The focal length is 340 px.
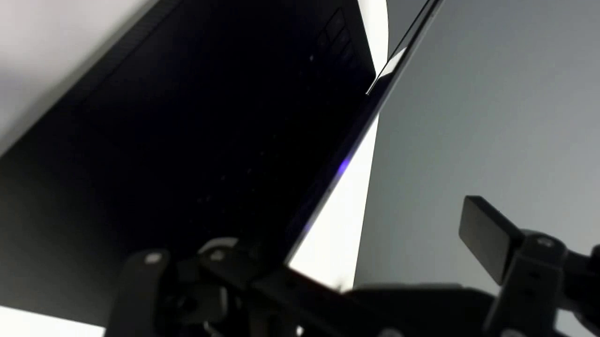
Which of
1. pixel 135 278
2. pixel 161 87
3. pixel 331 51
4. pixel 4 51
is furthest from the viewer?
pixel 331 51

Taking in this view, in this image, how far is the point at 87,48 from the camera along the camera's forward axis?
0.19 m

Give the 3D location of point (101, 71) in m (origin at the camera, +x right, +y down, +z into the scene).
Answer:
(-0.109, -0.054, 0.187)

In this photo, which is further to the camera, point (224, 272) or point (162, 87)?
point (162, 87)

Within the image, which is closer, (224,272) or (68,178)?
(224,272)

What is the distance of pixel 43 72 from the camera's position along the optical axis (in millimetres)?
174

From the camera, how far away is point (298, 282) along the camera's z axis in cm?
8.9

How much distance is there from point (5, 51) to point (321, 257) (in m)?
0.41

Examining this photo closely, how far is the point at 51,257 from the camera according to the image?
192 mm

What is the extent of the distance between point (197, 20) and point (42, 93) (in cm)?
9.6

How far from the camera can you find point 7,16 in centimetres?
15.7

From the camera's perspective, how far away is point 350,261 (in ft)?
1.92

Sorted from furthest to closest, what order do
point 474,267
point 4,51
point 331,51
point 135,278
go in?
1. point 474,267
2. point 331,51
3. point 4,51
4. point 135,278

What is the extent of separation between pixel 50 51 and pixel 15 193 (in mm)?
73

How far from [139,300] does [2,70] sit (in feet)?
0.48

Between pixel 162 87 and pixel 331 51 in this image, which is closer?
pixel 162 87

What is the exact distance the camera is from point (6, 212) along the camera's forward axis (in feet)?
0.56

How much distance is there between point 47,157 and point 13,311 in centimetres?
9.5

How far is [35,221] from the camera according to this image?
18.0 centimetres

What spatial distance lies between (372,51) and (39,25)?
13.36 inches

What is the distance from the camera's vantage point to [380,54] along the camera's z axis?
43.8 centimetres

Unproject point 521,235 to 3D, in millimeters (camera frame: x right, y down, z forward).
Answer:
(81, 24, 127)

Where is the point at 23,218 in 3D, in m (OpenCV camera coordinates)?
(-0.142, 0.025, 0.176)
